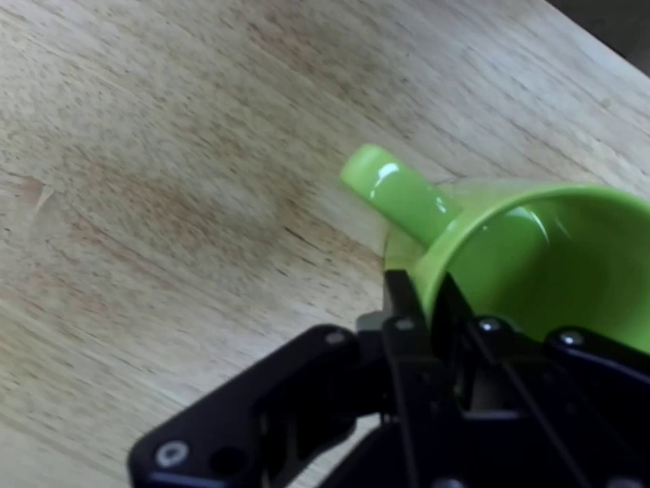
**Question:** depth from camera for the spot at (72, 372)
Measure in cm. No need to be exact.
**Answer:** Roughly 23 cm.

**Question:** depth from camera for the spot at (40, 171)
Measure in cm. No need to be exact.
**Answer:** Roughly 22 cm.

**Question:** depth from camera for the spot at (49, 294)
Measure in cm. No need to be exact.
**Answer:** Roughly 23 cm.

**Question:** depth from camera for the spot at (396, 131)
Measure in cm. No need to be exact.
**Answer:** Roughly 23 cm.

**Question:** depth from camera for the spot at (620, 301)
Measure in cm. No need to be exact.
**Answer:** Roughly 18 cm.

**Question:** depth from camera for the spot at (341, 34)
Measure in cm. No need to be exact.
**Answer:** Roughly 22 cm.

